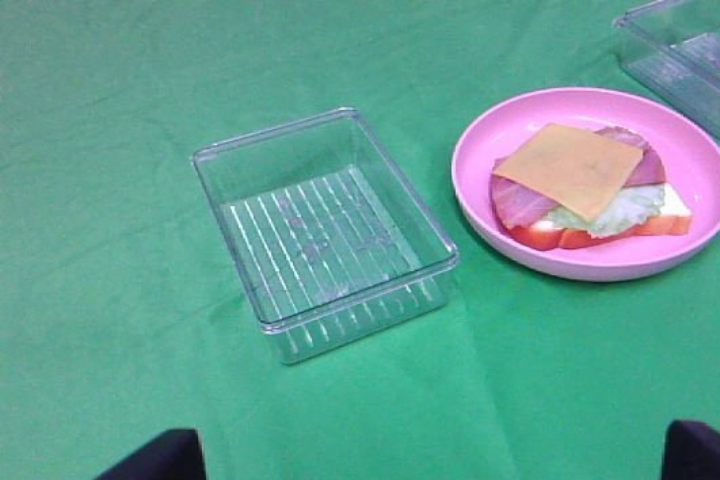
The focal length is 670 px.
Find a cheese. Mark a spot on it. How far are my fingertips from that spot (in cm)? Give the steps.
Where the fingertips would meet: at (431, 471), depth ≈ 12.1 cm
Cheese: at (574, 166), depth ≈ 50.9 cm
Ahead = object depth - fingertip depth = 50.9 - 12.1 = 38.8 cm
Right of the fingertips ≈ 10.9 cm
Down from the fingertips ≈ -13.0 cm
Total distance = √(ahead² + right² + down²) = √(38.8² + 10.9² + (-13.0)²) = 42.3 cm
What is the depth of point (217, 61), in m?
0.68
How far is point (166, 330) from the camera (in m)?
0.45
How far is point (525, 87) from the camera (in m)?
0.64
